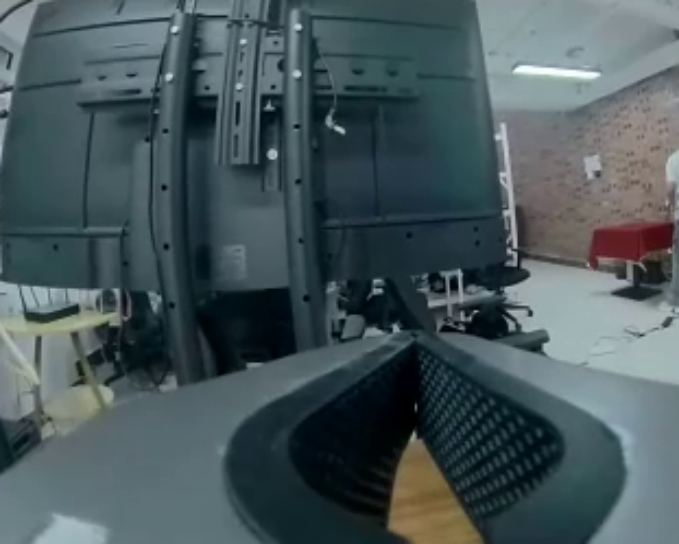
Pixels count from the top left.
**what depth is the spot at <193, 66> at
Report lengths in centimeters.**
48.3 cm or so.

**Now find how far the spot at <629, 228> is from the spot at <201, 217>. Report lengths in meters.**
I'd say 3.317 m.

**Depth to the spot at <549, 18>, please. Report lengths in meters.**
The camera is 1.866 m from the spot at <549, 18>.

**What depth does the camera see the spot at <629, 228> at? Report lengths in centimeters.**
Its depth is about 226.8 cm.

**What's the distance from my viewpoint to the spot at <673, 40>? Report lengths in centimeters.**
It's about 166.9 cm away.

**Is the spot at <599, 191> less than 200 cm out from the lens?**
No.

